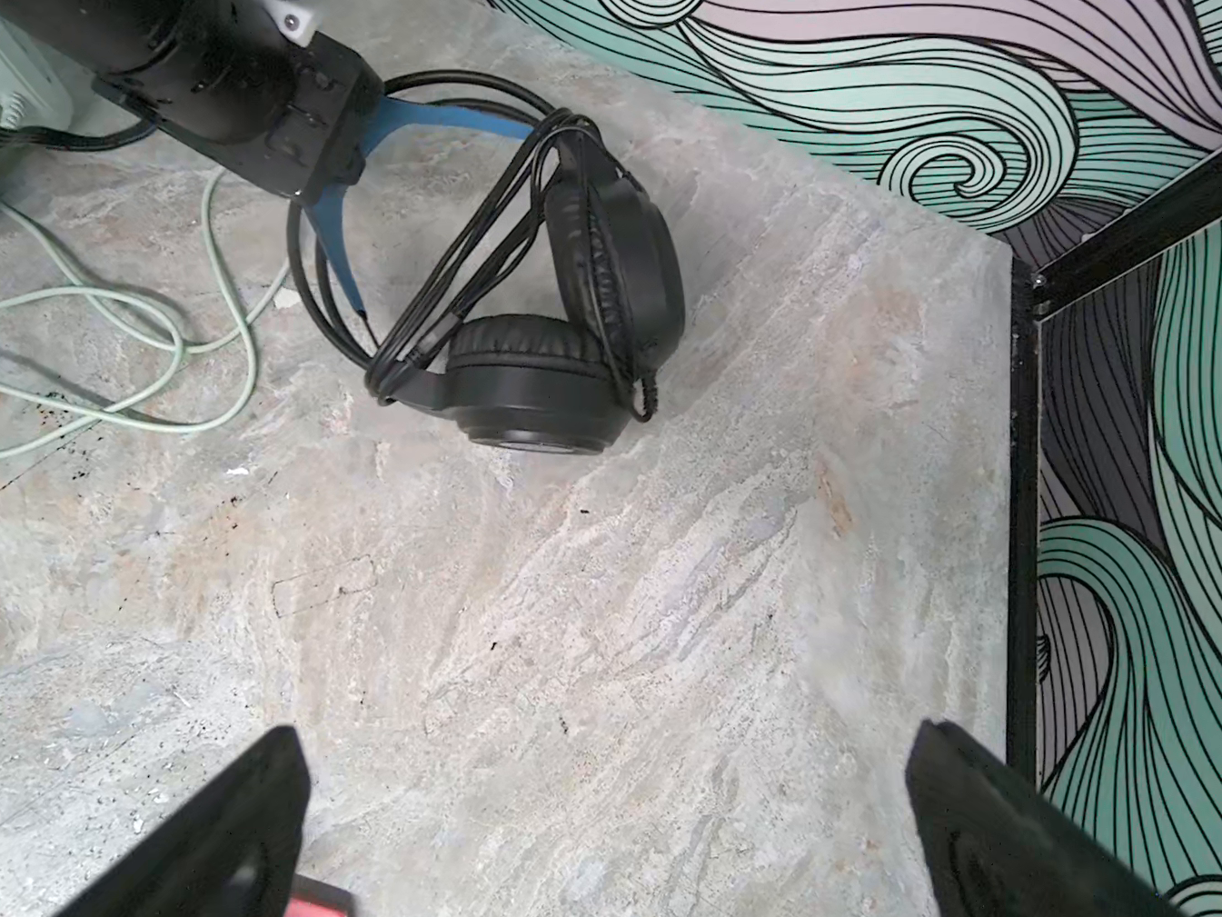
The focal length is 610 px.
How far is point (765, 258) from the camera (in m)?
0.518
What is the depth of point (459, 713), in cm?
35.1
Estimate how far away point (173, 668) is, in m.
0.327
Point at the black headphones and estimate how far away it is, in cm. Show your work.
Pixel: (544, 383)
Edge pixels: (430, 412), (555, 107)
Span in pixels = sqrt((555 - 430)**2 + (412 - 107)**2) = 330 px
Physical span ~ 16.3 cm
Depth = focal length * physical span / span in pixels = 610 * 16.3 / 330 = 30.1 cm
